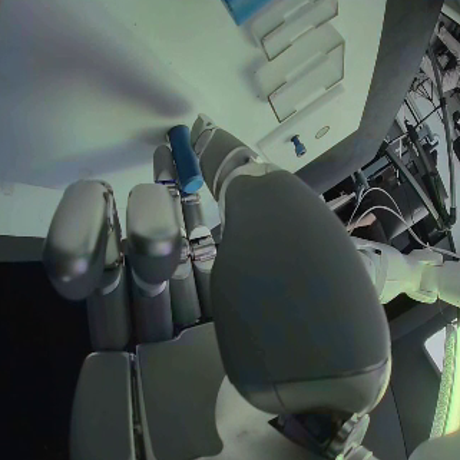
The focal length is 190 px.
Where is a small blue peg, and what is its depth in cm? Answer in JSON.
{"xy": [185, 158], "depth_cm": 11.8}
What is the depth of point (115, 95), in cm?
9.6
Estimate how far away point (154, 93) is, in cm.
10.9
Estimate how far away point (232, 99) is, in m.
0.145
